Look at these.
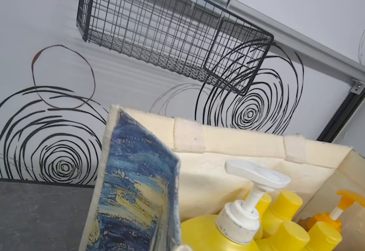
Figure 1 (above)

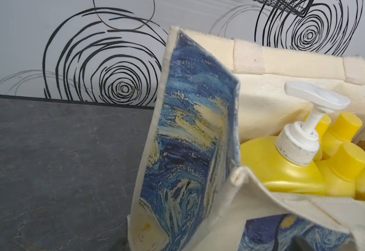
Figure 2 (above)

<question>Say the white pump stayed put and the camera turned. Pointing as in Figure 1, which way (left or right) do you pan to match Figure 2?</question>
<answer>Left.</answer>
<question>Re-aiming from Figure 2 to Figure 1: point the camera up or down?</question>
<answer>Up.</answer>
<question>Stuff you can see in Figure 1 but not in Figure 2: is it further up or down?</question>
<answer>Up.</answer>
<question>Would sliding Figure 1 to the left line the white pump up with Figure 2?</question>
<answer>No.</answer>
